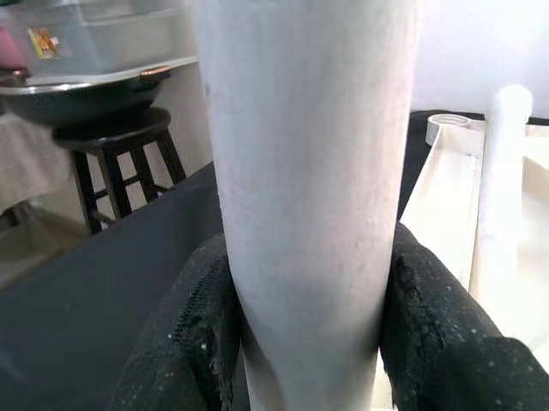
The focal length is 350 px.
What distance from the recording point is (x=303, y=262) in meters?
0.057

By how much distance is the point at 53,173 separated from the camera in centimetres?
95.1

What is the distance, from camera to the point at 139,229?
1.044ft

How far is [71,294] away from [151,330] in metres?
0.232

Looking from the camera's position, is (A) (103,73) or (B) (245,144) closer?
(B) (245,144)

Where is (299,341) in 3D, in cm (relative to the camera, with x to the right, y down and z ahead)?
(0.5, 2.6, 6.6)

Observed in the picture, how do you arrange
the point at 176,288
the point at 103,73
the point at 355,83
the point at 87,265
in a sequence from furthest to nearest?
1. the point at 103,73
2. the point at 87,265
3. the point at 176,288
4. the point at 355,83

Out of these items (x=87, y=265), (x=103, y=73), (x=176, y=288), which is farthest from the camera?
(x=103, y=73)

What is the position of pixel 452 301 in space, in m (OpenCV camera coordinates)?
(0.031, 0.017, 0.060)

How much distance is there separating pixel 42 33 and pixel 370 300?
0.778 meters

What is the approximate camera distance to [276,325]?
0.066m

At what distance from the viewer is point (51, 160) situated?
3.072ft

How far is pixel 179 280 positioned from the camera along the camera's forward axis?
7.1 centimetres

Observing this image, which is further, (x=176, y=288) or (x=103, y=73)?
(x=103, y=73)

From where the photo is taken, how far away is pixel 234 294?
7.3cm

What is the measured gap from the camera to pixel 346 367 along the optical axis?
0.072 meters

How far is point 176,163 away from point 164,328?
82.1 cm

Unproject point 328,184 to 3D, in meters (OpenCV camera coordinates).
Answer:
(0.008, -0.003, 0.053)

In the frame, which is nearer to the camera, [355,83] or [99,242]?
[355,83]

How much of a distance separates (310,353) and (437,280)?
0.028 meters

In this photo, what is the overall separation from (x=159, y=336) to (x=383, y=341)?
4.7cm

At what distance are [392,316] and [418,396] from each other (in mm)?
14

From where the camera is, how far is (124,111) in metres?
0.742
